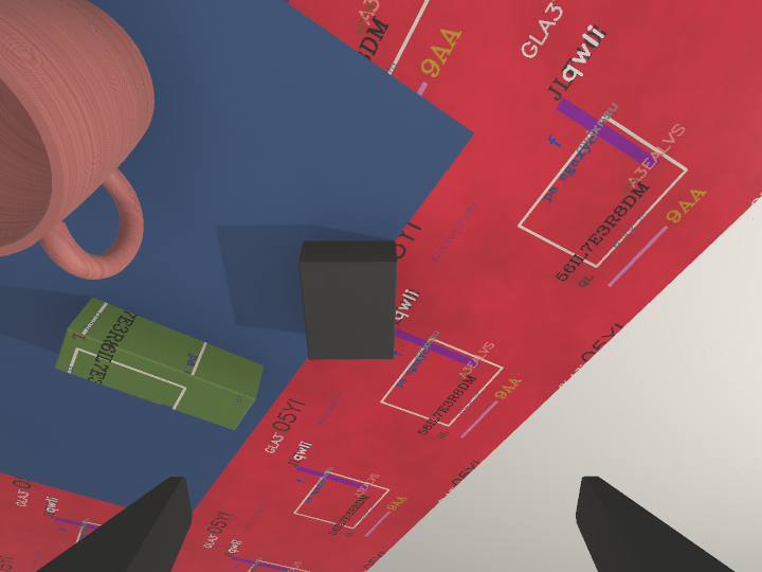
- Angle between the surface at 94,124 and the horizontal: 89 deg
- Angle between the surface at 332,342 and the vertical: 90 deg
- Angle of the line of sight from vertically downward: 34 deg
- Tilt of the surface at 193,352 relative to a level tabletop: 90 deg
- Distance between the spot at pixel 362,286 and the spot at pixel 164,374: 5.0 in
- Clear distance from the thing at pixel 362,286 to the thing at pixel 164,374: 1.6 in
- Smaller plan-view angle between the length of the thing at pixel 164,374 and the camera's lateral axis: 32 deg
